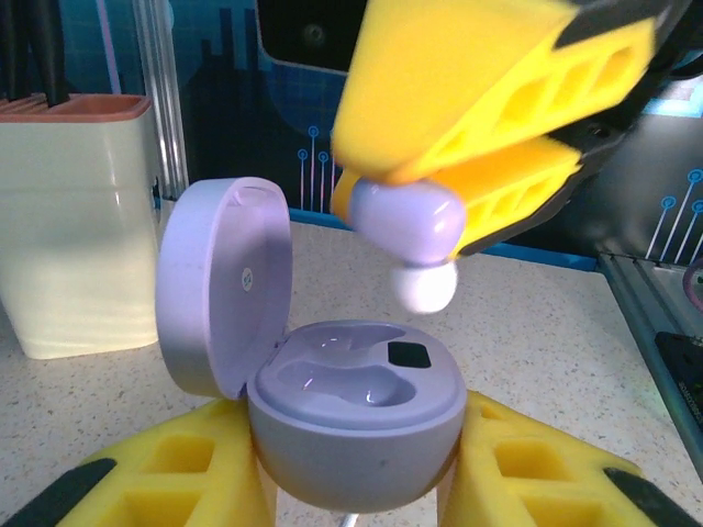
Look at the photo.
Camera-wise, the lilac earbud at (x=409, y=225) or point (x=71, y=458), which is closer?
the lilac earbud at (x=409, y=225)
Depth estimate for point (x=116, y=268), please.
34.3 cm
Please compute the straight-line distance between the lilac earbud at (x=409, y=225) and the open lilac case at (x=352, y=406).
3.0 cm
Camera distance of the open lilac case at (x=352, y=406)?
6.4 cm
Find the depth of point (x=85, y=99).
37.1 cm
